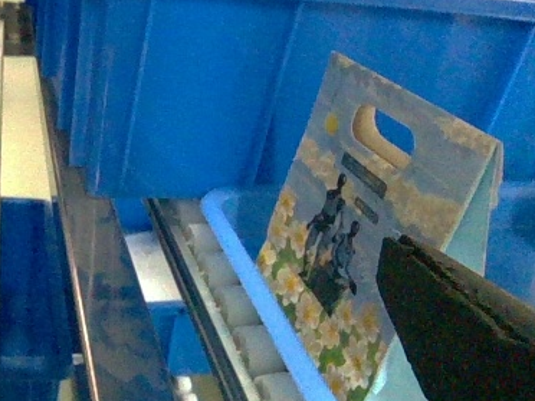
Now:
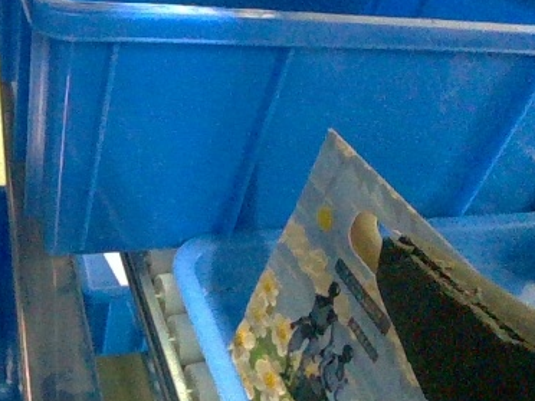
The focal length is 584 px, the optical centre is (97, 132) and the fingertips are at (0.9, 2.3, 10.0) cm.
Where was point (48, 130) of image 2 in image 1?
[94, 74]
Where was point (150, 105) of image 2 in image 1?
[182, 47]
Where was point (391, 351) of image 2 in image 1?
[388, 208]
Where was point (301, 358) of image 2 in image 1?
[316, 251]
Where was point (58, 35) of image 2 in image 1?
out of view
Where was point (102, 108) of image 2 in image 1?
[142, 47]
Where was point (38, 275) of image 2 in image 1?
[80, 210]
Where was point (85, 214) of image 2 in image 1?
[124, 155]
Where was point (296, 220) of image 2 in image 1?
[308, 136]
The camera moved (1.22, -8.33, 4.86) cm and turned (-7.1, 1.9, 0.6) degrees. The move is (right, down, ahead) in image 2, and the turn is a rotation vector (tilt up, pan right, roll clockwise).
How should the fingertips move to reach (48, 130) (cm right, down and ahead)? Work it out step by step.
In image 1: (94, 74)
Lens distortion: small
With the camera's turn undone = (94, 74) rotated by (7.1, -1.9, -0.6) degrees = (73, 0)
Disparity in y = 0 − 130 = -130 px
Pixels from centre = 0 − 132 = -132 px
Depth = (focal length × move down − pixels from centre × move ahead) / disparity = (584 × (-8.33) − (-132) × 4.86) / (-130) = (-4864.72 − (-641.52)) / (-130) = -4223.2 / (-130) = 32.5 cm
Right of the camera = (x − centre x) × depth / focal length = (48 − 97) × 32.5 / 584 = -2.7 cm
Down from the camera = (y − centre y) × depth / focal length = (130 − 132) × 32.5 / 584 = -0.1 cm
Offset = (right, down, depth) − fingertips = (-2.7, -0.1, 32.5) − (0.9, 2.3, 10.0) = (-3.6, -2.4, 22.5) cm
Between the fingers? no
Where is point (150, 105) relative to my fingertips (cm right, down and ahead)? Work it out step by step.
In image 1: (182, 47)
Lens distortion: small
With the camera's turn undone = (182, 47) rotated by (7.1, -1.9, -0.6) degrees = (163, -29)
Disparity in y = -29 − 105 = -134 px
Pixels from centre = -29 − 132 = -161 px
Depth = (focal length × move down − pixels from centre × move ahead) / disparity = (584 × (-8.33) − (-161) × 4.86) / (-134) = (-4864.72 − (-782.46)) / (-134) = -4082.26 / (-134) = 30.5 cm
Right of the camera = (x − centre x) × depth / focal length = (150 − 97) × 30.5 / 584 = 2.8 cm
Down from the camera = (y − centre y) × depth / focal length = (105 − 132) × 30.5 / 584 = -1.4 cm
Offset = (right, down, depth) − fingertips = (2.8, -1.4, 30.5) − (0.9, 2.3, 10.0) = (1.9, -3.7, 20.5) cm
Between the fingers? no
